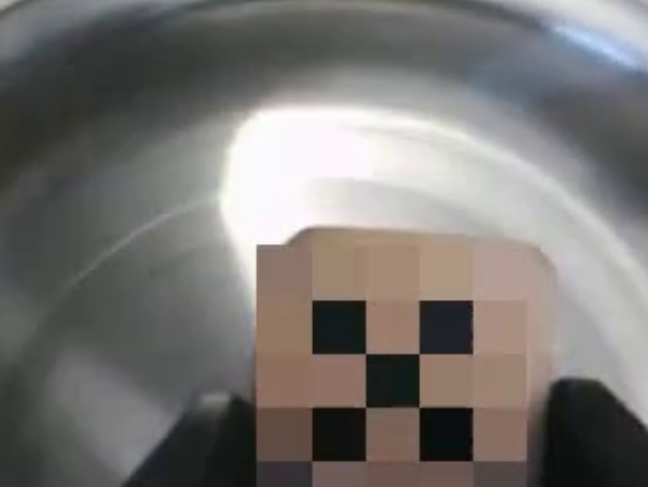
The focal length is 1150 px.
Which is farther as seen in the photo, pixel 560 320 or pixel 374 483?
pixel 560 320

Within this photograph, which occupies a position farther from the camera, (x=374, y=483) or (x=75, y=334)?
(x=75, y=334)

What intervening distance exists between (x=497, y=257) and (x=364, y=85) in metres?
0.09

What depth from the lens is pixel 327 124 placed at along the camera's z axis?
196 millimetres

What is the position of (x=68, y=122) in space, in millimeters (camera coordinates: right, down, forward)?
(-39, -19, 176)

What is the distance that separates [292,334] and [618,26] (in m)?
0.07

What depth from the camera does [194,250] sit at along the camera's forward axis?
196mm

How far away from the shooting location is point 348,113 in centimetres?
19.5

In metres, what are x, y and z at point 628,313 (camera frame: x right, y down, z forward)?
(0.053, 0.012, 0.201)

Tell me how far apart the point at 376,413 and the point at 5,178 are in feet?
0.31

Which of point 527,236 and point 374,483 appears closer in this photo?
point 374,483

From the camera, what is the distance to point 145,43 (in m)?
0.16

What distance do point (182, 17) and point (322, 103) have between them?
0.04 meters

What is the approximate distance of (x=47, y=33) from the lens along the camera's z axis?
0.15m

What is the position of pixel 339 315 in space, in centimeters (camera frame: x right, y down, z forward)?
(0.1, 0.7, 11.1)

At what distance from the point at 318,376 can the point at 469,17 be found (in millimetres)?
71

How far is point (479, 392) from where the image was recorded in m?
0.11

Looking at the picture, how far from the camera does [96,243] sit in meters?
0.19

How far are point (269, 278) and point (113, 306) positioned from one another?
0.09 metres

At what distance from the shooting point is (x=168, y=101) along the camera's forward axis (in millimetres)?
186

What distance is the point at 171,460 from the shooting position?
10.6cm
